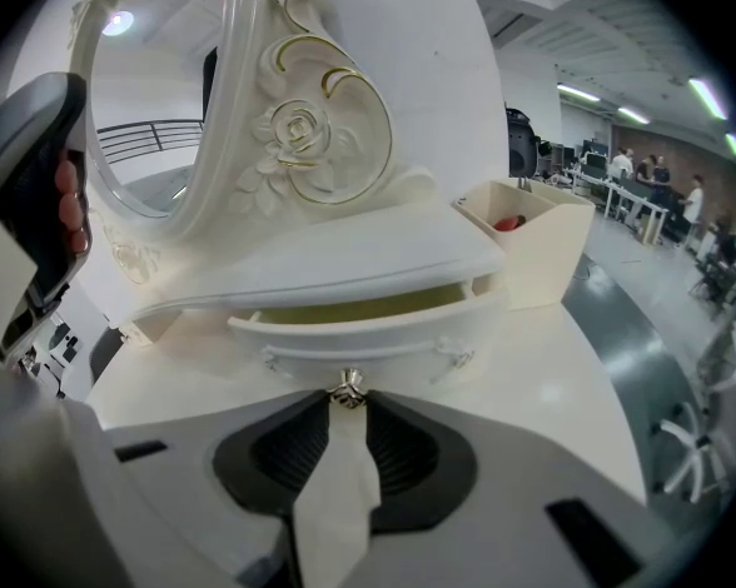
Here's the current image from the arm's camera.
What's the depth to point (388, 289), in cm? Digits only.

9.9

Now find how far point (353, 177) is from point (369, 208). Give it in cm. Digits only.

3.7

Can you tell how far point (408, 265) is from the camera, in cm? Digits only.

9.9

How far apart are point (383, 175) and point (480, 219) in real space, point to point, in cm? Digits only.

10.1

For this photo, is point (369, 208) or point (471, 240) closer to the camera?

point (471, 240)

